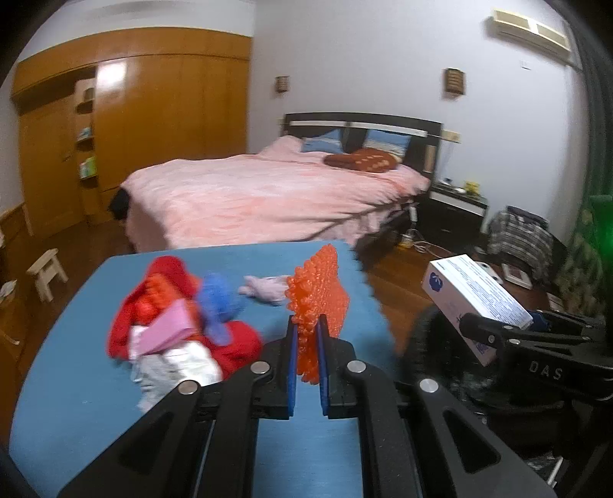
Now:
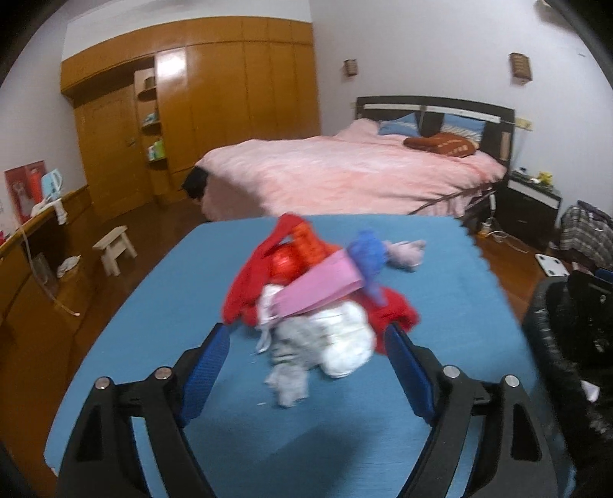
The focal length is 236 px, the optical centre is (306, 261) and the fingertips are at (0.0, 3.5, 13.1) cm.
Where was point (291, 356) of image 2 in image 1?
[151, 386]
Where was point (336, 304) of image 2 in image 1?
[183, 344]
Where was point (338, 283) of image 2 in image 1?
[173, 330]
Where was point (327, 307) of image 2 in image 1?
[175, 347]
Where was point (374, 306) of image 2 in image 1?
[213, 345]
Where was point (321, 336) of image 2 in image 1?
[170, 372]
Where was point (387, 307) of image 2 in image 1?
[230, 345]
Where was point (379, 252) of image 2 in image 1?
[222, 297]
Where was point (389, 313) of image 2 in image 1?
[232, 351]
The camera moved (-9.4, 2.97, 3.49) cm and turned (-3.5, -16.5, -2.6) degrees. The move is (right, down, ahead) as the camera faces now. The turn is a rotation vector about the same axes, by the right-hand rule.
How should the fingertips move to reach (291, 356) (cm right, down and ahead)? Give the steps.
Same point in image 1: (151, 386)
Lens distortion: too large to triangulate
Depth ~ 18.7 cm
Right of the camera ~ -1.3 cm
Down from the camera ~ 8.0 cm
From the fingertips = (right, down, depth) - fingertips = (-1.3, 8.0, 18.7) - (0.0, 3.5, 13.1) = (-1.3, 4.5, 5.6) cm
Is that point where the fingertips would close? no
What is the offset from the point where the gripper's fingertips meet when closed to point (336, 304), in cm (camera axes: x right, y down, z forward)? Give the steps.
Same point in image 1: (183, 344)
Lens distortion: too large to triangulate
Depth ~ 21.2 cm
Right of the camera ~ 2.8 cm
Down from the camera ~ 4.0 cm
From the fingertips = (right, down, depth) - fingertips = (2.8, 4.0, 21.2) - (0.0, 3.5, 13.1) = (2.8, 0.5, 8.1) cm
Is that point where the fingertips would close? no
